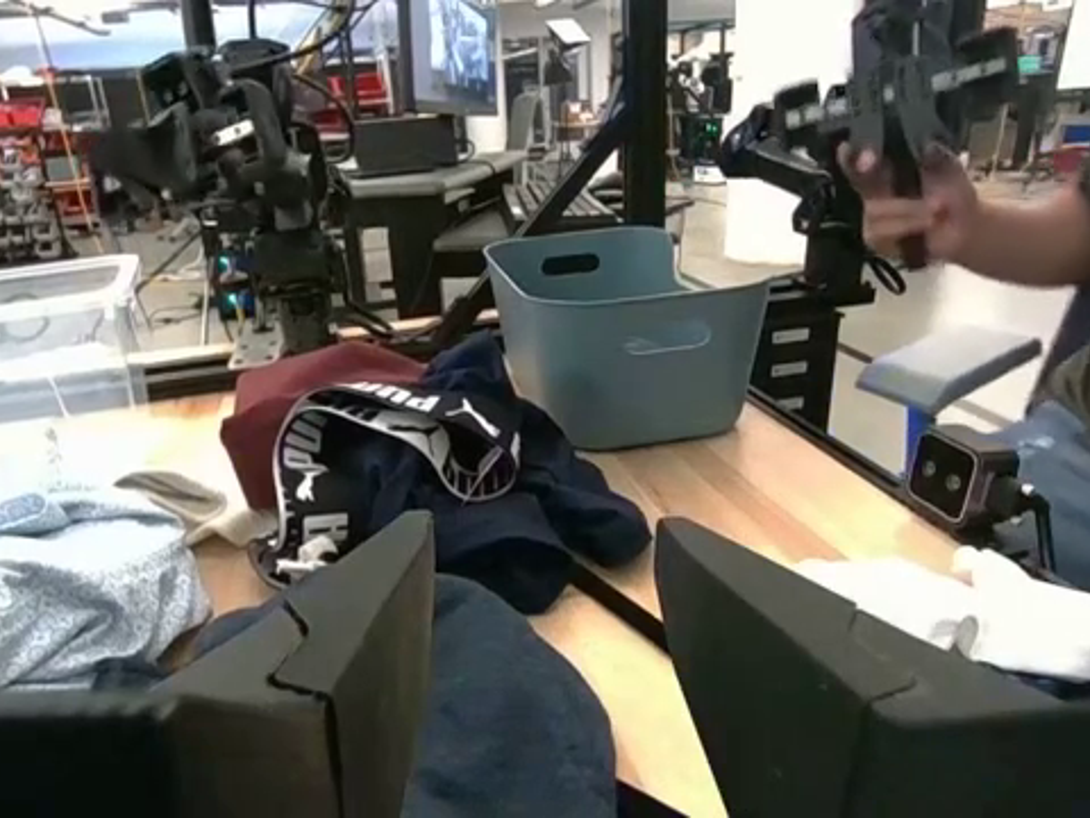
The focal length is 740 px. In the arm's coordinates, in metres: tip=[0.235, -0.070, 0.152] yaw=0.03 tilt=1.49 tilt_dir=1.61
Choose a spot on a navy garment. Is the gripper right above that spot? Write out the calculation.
Navy garment: pixel (496, 705)
Going straight down, the gripper lands: below the picture
Offset right in the picture ≈ -0.019 m
Offset up in the picture ≈ 0.156 m
Picture right, in the arm's axes = (cos(yaw), sin(yaw)) = (cos(0.03), sin(0.03)) = (1.000, 0.030)
Picture up, in the arm's axes = (-sin(yaw), cos(yaw)) = (-0.030, 1.000)
Move = offset right · picture right + offset up · picture up = -0.019 · (1.000, 0.030) + 0.156 · (-0.030, 1.000) = (-0.024, 0.155) m
New position = tip + move = (0.235, -0.070) + (-0.024, 0.155) = (0.211, 0.085) m
Length of the move = √((-0.024)² + 0.155²) = 0.157 m
Lined up (within 0.02 m)? 0.157 ≥ 0.02, so no
